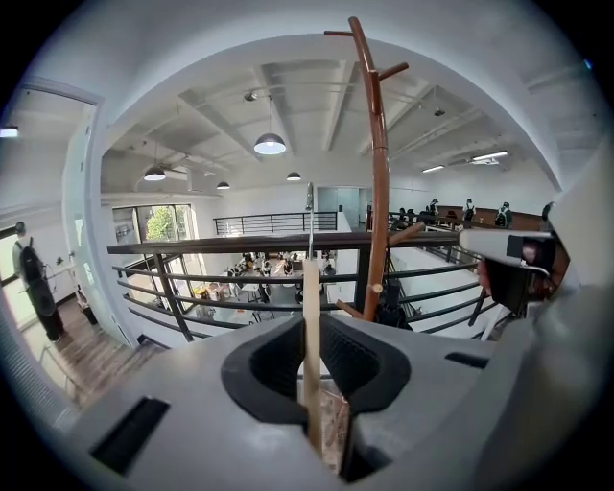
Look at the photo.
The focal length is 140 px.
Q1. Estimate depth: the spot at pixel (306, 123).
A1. Looking through the camera, the spot at pixel (306, 123) is about 367.6cm away.

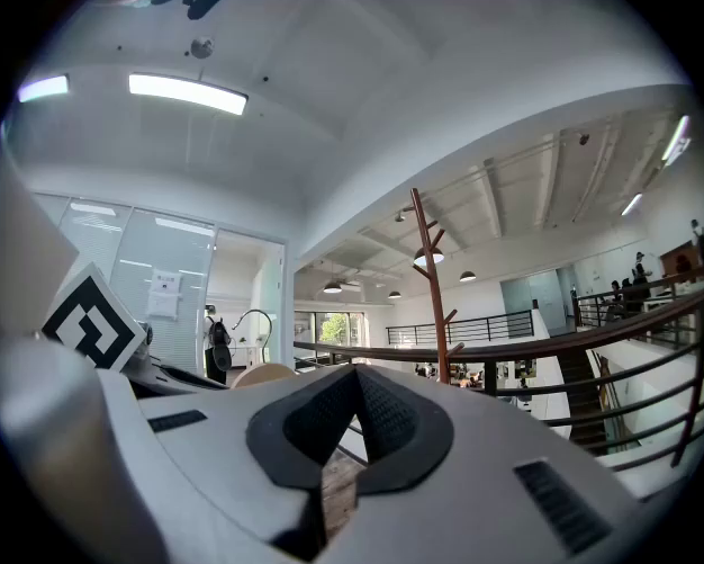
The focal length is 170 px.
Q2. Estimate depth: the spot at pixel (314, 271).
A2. Looking through the camera, the spot at pixel (314, 271) is about 594.5cm away.

